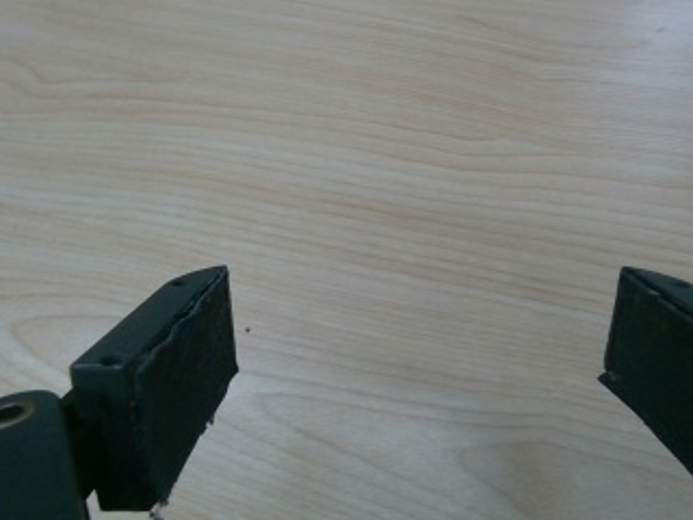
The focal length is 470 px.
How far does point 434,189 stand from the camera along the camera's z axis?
0.587 feet

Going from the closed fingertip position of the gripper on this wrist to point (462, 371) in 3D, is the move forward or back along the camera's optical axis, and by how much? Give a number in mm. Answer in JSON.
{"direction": "forward", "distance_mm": 25}

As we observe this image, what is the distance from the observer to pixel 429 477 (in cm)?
12.1

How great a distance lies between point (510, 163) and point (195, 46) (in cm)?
17.2

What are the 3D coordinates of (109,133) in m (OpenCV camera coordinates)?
(-0.103, -0.056, 0.213)

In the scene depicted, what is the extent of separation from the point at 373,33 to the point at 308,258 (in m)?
0.145

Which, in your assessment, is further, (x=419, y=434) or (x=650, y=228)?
(x=650, y=228)

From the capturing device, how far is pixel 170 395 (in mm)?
74

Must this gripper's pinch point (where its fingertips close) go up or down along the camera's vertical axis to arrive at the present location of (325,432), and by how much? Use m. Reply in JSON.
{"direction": "down", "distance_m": 0.041}

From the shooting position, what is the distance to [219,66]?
0.775 feet

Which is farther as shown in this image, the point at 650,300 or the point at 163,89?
the point at 163,89

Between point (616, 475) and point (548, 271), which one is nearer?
point (616, 475)

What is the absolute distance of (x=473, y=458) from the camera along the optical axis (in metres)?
0.123

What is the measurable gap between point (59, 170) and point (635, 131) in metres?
0.240

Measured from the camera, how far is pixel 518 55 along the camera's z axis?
0.741 feet

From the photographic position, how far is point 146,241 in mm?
175

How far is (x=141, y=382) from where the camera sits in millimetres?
66

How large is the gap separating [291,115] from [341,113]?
0.022 metres

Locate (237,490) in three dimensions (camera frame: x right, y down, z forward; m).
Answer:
(-0.028, 0.060, 0.124)

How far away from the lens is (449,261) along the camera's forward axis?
160mm

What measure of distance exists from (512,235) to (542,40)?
13.0 cm

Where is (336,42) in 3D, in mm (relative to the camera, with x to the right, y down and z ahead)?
(-5, -112, 242)

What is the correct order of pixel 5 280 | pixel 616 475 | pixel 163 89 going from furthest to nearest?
pixel 163 89 → pixel 5 280 → pixel 616 475

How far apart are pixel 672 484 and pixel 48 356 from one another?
182 mm

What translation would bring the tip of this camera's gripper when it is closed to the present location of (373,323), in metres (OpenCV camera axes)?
(-0.008, 0.014, 0.037)

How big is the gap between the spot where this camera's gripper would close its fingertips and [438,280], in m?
0.046

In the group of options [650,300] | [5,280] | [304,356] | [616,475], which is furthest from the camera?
[5,280]
